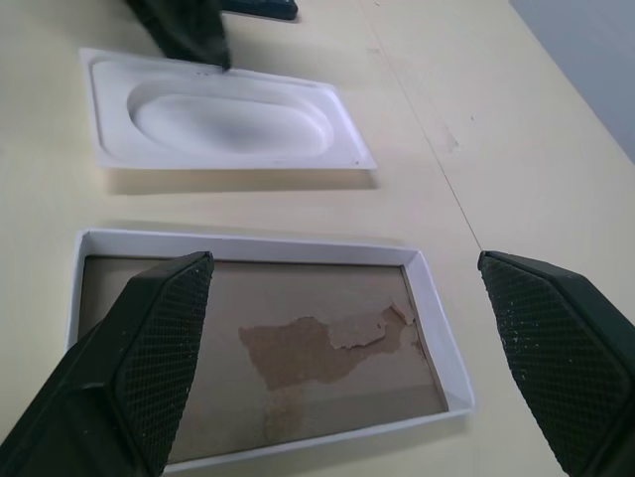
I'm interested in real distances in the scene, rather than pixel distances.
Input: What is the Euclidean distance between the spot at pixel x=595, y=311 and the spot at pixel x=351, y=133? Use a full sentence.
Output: Taking depth into account, the spot at pixel x=595, y=311 and the spot at pixel x=351, y=133 are 24.9 cm apart.
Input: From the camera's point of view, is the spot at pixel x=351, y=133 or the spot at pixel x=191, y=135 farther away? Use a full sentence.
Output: Ranking the spot at pixel x=191, y=135 and the spot at pixel x=351, y=133 by depth, the farther comes out as the spot at pixel x=351, y=133.
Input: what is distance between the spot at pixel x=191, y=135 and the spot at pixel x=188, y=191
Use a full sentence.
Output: The spot at pixel x=191, y=135 and the spot at pixel x=188, y=191 are 4.3 cm apart.
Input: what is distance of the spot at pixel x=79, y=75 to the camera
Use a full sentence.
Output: The camera is separated from the spot at pixel x=79, y=75 by 22.7 cm.
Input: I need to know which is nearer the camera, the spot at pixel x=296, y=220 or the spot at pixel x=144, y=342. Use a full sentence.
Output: Looking at the spot at pixel x=296, y=220 and the spot at pixel x=144, y=342, the camera sits closer to the spot at pixel x=144, y=342.
